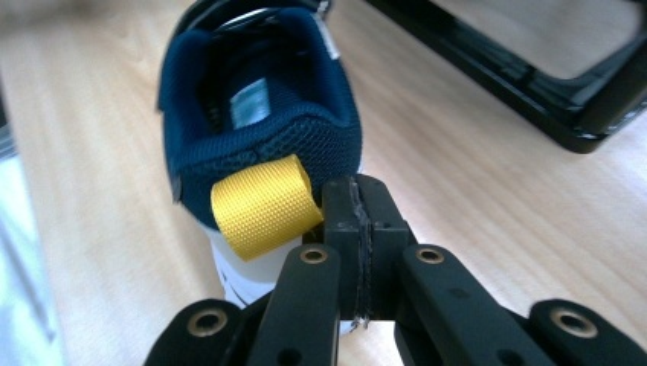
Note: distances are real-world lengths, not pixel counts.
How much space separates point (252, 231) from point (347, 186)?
3.3 centimetres

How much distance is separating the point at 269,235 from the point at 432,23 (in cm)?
21.6

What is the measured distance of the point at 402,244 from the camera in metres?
0.077

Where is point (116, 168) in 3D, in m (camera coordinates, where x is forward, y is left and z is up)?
(0.210, 0.131, 0.009)

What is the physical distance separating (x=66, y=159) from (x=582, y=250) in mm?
307

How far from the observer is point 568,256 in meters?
0.162

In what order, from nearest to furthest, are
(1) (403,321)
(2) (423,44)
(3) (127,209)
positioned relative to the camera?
(1) (403,321) < (3) (127,209) < (2) (423,44)

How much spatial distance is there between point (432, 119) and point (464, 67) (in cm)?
5.0

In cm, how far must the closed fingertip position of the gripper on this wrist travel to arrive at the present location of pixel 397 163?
9.3

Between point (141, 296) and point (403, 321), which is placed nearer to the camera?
point (403, 321)

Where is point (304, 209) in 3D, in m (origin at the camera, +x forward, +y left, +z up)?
(0.087, 0.005, -0.007)

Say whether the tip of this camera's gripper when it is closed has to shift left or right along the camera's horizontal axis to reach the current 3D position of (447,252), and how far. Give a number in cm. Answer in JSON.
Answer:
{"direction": "right", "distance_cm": 1.9}

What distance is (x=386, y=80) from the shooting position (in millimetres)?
232

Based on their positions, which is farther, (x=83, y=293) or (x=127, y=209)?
(x=127, y=209)

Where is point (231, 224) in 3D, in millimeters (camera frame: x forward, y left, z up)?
(104, 29, -13)

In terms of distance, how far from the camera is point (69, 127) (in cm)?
23.1

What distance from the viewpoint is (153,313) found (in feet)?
0.534

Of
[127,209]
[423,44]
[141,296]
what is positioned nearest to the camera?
[141,296]

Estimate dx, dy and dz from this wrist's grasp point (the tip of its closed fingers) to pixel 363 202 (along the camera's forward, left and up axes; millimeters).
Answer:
(-23, -2, 1)

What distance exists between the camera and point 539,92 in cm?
20.0

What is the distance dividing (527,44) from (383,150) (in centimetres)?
14.3

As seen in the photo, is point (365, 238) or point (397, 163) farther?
point (397, 163)

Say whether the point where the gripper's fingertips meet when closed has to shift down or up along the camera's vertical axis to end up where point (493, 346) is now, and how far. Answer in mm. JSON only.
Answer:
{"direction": "down", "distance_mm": 17}

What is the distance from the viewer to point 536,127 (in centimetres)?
20.2

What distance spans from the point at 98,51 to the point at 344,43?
204 millimetres

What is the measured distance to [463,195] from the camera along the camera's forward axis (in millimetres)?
183

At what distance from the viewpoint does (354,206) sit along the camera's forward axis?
0.289 feet
